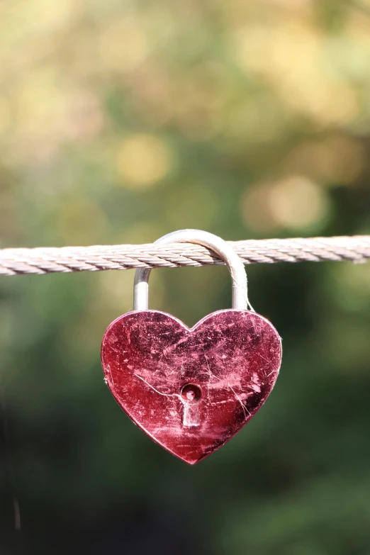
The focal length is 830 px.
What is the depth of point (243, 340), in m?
0.234
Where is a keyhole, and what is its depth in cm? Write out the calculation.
Location: (191, 405)
Edge pixels: (190, 426), (191, 383)
Apparent size = sqrt((191 - 190)^2 + (426 - 383)^2) = 43 px
Actual size ≈ 1.2 cm
Distance = focal length * actual size / apparent size = 830 * 1.2 / 43 = 23.2 cm
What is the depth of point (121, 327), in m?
0.233
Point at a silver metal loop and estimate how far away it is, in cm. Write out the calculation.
Location: (205, 242)
Edge pixels: (136, 271), (242, 265)
Apparent size = sqrt((242 - 136)^2 + (271 - 265)^2) = 106 px
Actual size ≈ 3.1 cm
Distance = focal length * actual size / apparent size = 830 * 3.1 / 106 = 24.3 cm
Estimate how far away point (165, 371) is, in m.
0.234
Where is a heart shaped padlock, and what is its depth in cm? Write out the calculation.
Location: (193, 363)
Edge pixels: (167, 449), (227, 244)
Apparent size = sqrt((227 - 167)^2 + (449 - 244)^2) = 214 px
Actual size ≈ 6.0 cm
Distance = focal length * actual size / apparent size = 830 * 6.0 / 214 = 23.3 cm
